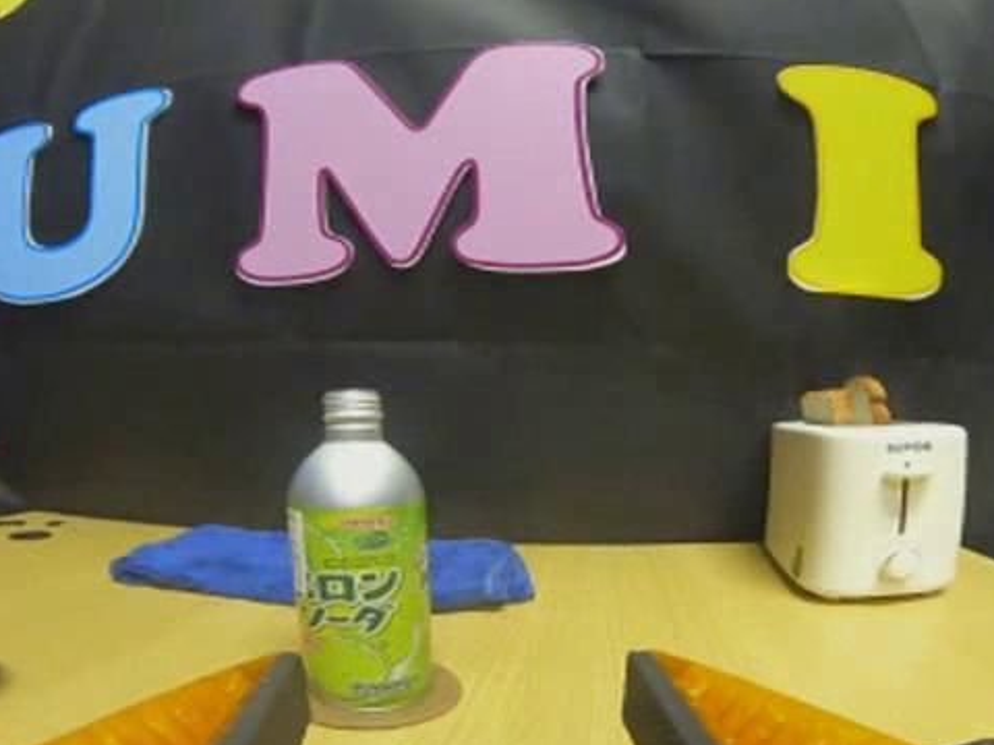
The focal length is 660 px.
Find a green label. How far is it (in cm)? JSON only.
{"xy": [361, 549], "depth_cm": 28.3}
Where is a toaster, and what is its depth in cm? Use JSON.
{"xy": [866, 477], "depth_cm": 39.8}
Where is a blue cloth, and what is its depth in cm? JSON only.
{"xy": [222, 559], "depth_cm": 53.9}
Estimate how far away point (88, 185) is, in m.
0.591
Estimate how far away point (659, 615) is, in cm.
44.6
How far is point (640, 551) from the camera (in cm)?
62.0
